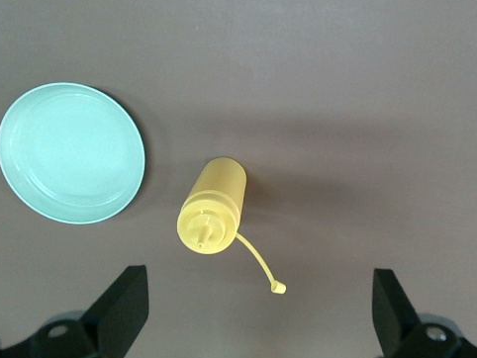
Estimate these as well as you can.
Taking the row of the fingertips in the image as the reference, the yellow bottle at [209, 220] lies above it.
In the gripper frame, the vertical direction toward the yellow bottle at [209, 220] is down.
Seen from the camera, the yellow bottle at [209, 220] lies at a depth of 38 cm.
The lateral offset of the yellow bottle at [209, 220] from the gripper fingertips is 7 cm to the left.
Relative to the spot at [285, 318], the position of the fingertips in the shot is higher.
